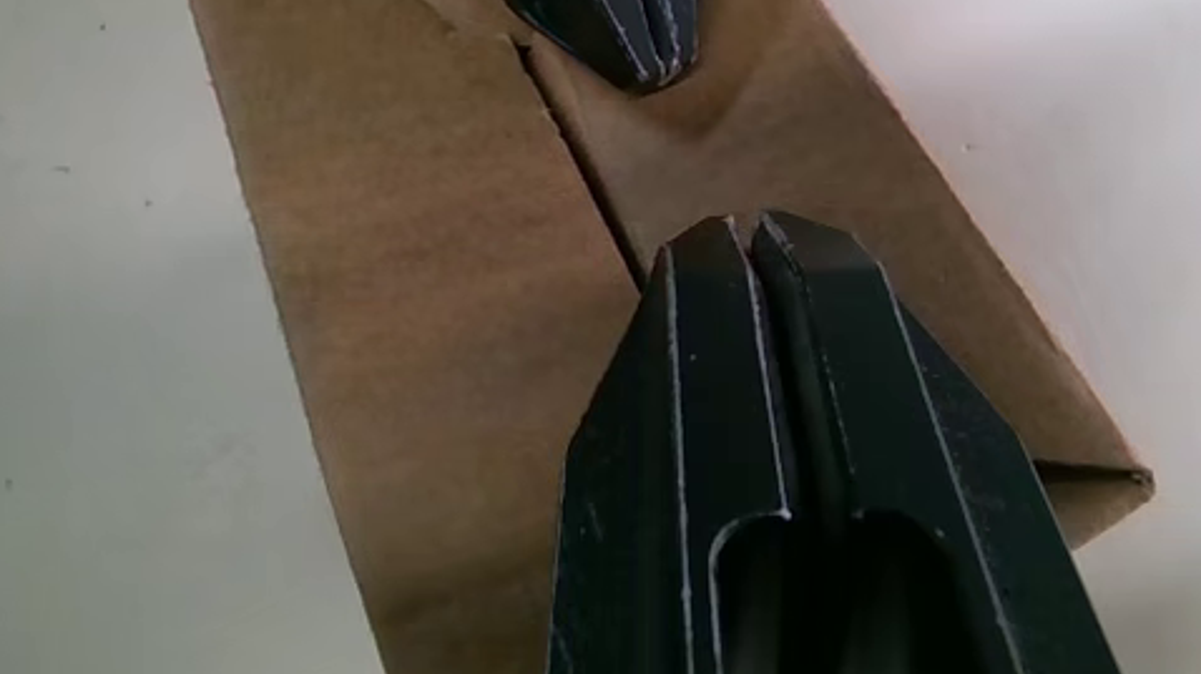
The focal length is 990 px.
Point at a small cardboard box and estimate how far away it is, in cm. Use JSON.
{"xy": [463, 202], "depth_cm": 10.8}
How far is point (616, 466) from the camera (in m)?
0.065
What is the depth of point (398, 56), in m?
0.118
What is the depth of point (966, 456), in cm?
6.5
